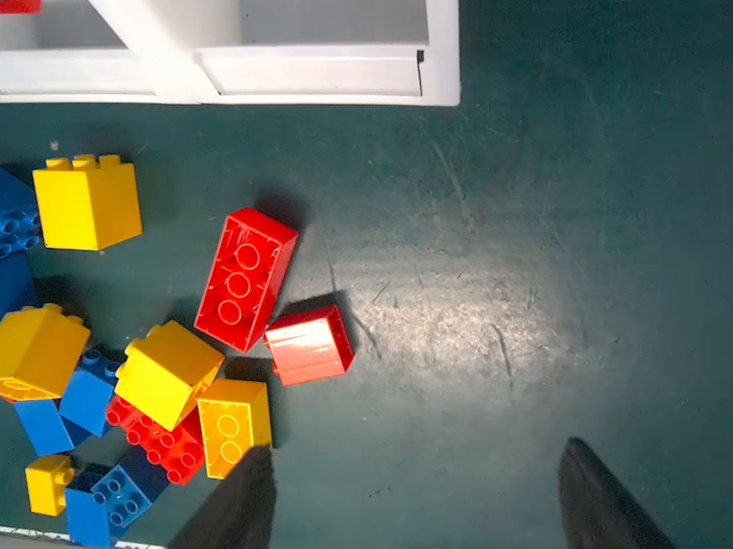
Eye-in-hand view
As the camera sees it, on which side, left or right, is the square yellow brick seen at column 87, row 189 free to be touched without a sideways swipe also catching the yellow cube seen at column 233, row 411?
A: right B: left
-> B: left
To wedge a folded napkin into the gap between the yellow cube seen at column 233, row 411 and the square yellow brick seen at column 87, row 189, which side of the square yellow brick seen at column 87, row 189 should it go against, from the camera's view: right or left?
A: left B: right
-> B: right
